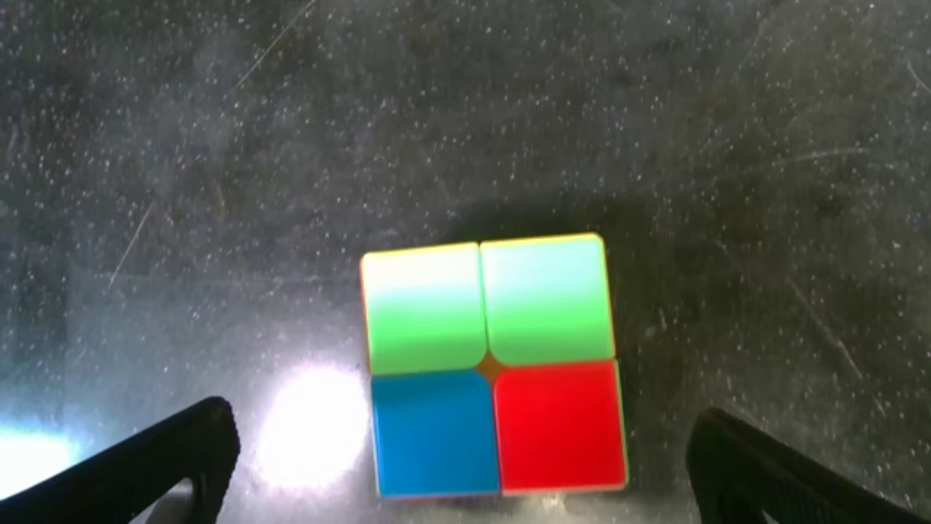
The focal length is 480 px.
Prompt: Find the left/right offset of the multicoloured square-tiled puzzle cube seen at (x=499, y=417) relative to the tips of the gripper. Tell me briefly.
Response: That's 0.7 cm to the right.

